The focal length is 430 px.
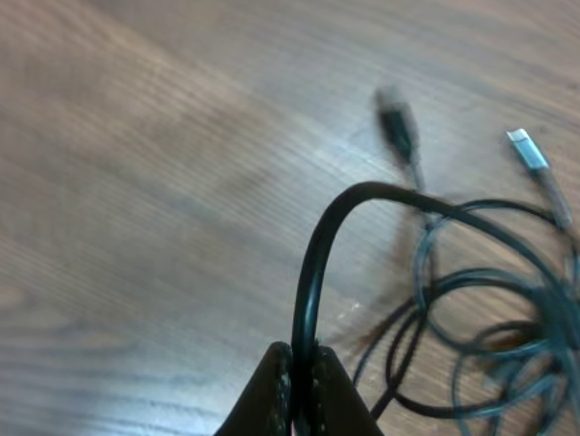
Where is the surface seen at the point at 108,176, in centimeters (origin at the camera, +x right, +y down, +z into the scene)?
(-10.3, -2.4, 24.8)

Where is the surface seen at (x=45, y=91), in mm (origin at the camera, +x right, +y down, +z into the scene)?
(-135, -70, 242)

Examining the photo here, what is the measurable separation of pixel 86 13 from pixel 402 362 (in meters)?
0.28

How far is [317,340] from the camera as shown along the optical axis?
264 millimetres

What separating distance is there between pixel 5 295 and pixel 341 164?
206mm

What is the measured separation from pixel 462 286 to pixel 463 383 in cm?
6.4

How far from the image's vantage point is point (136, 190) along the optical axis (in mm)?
250

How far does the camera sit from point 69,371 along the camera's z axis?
255 millimetres

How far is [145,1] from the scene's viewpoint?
0.793 ft

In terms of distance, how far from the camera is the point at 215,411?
0.26m

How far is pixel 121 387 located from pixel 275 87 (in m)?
0.20

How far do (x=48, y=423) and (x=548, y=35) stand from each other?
382 millimetres

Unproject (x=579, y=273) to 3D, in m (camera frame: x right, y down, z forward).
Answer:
(0.190, 0.036, 0.274)

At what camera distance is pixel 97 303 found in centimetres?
25.3

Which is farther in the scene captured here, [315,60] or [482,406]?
[482,406]

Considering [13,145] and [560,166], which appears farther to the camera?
[560,166]

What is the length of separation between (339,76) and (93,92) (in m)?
0.14

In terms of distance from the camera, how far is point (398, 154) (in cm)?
25.9

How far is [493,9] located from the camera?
25.6 cm

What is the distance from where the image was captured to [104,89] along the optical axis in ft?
0.80
